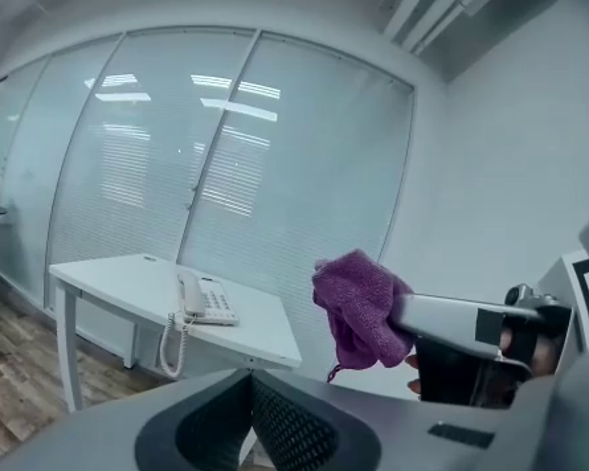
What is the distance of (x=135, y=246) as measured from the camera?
0.923 metres

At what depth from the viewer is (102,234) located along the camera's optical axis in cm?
88.4

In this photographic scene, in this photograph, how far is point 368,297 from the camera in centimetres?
11.9

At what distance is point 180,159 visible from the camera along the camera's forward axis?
984 millimetres

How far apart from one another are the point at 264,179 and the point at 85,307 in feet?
4.723

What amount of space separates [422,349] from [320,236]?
974 mm

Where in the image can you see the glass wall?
(172, 159)

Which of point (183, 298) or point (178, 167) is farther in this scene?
point (178, 167)

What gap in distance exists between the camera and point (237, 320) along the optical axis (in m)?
0.503

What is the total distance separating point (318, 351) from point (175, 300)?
0.926 metres

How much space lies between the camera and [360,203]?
3.754 feet

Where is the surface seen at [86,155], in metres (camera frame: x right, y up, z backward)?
(-1.309, 0.614, -0.870)

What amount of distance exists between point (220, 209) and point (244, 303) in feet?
1.780

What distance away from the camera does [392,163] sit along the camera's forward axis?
1.185 meters

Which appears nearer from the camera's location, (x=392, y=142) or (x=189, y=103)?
(x=189, y=103)

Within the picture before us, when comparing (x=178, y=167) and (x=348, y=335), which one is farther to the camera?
(x=178, y=167)

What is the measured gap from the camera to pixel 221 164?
1.032 meters

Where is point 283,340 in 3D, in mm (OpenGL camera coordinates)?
(-22, -305, -532)
